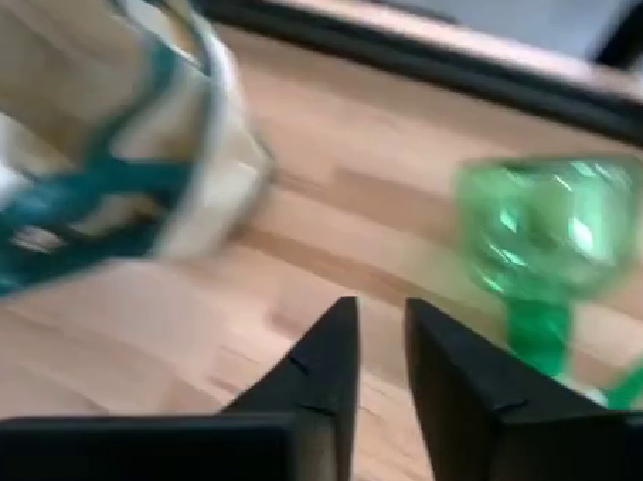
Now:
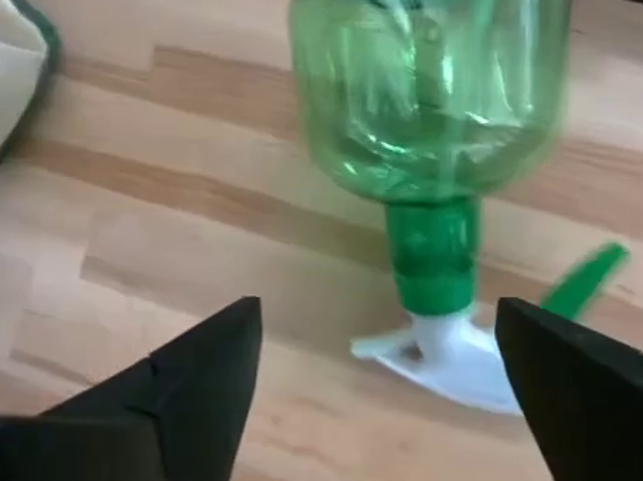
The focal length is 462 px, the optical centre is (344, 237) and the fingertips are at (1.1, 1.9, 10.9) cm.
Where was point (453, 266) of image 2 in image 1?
[552, 346]
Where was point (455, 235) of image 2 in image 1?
[555, 324]
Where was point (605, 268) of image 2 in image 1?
out of view
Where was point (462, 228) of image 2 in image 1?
[560, 320]
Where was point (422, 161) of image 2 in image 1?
[538, 274]
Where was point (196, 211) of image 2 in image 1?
[357, 287]
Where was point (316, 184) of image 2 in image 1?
[447, 277]
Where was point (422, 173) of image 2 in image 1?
[536, 281]
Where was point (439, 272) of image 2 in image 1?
[542, 349]
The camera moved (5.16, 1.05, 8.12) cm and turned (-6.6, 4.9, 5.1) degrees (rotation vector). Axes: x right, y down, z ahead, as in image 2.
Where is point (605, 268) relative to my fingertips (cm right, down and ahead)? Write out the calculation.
Same point in image 1: out of view, so can't triangulate
Depth ≈ 19.0 cm
Right of the camera = (x − centre x) × depth ÷ focal length = (605 − 344) × 19.0 ÷ 462 = 10.7 cm
Down from the camera = (y − centre y) × depth ÷ focal length = (268 − 237) × 19.0 ÷ 462 = 1.3 cm
Offset = (right, down, depth) − fingertips = (10.7, 1.3, 19.0) − (1.1, 1.9, 10.9) = (9.6, -0.6, 8.1) cm
If I closed now, would that point be between the fingertips? no
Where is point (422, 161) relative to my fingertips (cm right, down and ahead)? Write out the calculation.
Same point in image 1: (538, 274)
Lens distortion: small
Corrected for the turn = (538, 274) rotated by (6.6, -4.9, -5.1) degrees = (493, 205)
Shift in x = 493 − 422 = 71 px
Pixels from centre = 493 − 344 = 149 px
Depth = (focal length × move right − pixels from centre × move ahead) ÷ shift = (462 × 5.16 − 149 × 8.12) ÷ 71 = (2383.92 − 1209.88) ÷ 71 = 1174.04 ÷ 71 = 16.5 cm
Right of the camera = (x − centre x) × depth ÷ focal length = (422 − 344) × 16.5 ÷ 462 = 2.8 cm
Down from the camera = (y − centre y) × depth ÷ focal length = (161 − 237) × 16.5 ÷ 462 = -2.7 cm
Offset = (right, down, depth) − fingertips = (2.8, -2.7, 16.5) − (1.1, 1.9, 10.9) = (1.7, -4.6, 5.6) cm
If I closed now, would that point be between the fingertips? no
